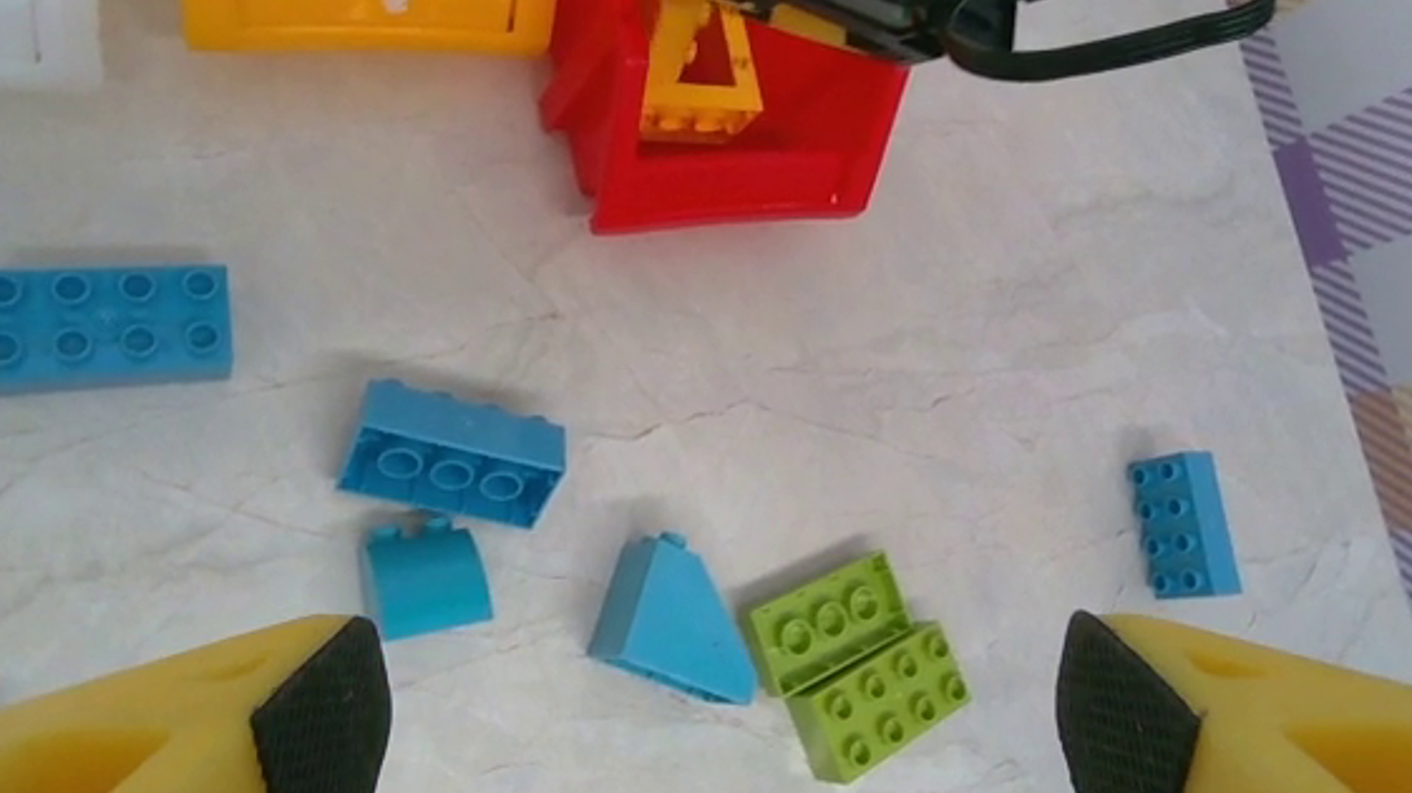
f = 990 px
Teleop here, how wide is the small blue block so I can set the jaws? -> 38 millimeters
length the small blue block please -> 63 millimeters
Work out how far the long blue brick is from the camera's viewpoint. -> 275 millimeters
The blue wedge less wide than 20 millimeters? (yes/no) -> no
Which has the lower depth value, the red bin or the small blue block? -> the red bin
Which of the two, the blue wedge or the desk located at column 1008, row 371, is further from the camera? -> the desk
